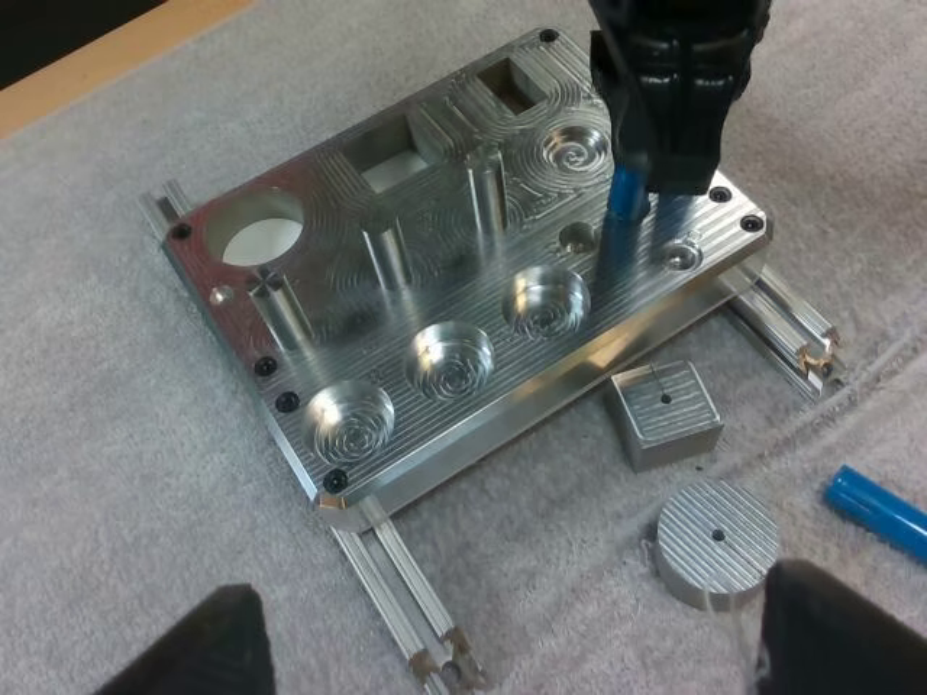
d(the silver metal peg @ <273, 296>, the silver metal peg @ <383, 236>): 2.1 in
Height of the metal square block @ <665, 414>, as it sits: 1.1 in
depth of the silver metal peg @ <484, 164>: 15.3 in
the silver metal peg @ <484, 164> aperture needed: 0.7 in
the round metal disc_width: 1.9 in
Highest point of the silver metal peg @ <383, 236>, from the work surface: 3.9 in
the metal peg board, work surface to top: 3.9 in
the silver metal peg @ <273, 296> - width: 0.6 in
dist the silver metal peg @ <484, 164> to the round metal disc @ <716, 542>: 7.5 in
